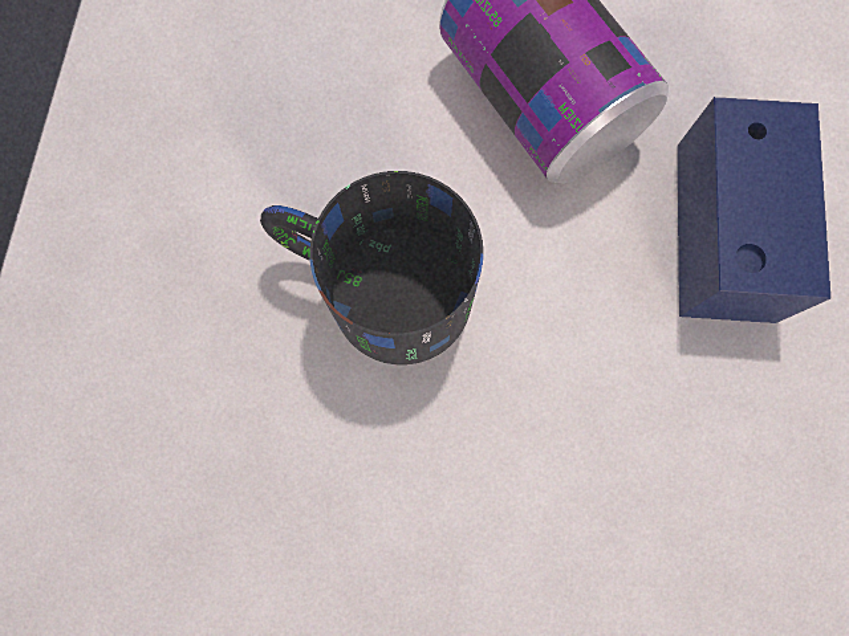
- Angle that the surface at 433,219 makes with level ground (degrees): 90
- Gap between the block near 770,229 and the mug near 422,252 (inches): 4.4
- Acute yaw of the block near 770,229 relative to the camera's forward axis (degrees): 4
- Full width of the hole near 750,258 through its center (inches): 0.6
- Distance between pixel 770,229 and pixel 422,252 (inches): 6.8
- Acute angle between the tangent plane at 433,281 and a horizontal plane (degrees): 0
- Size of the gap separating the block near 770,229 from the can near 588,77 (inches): 0.8
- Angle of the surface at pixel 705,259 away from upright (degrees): 0
